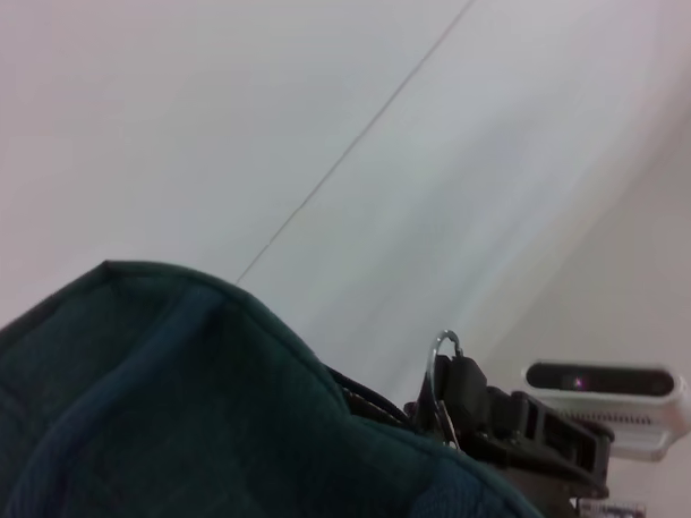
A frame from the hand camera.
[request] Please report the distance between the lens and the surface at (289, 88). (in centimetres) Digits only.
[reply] 56.6
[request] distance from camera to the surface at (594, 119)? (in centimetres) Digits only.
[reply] 112.4
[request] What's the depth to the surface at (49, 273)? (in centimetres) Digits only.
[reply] 50.3
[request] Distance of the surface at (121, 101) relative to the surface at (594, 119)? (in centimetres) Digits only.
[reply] 86.9
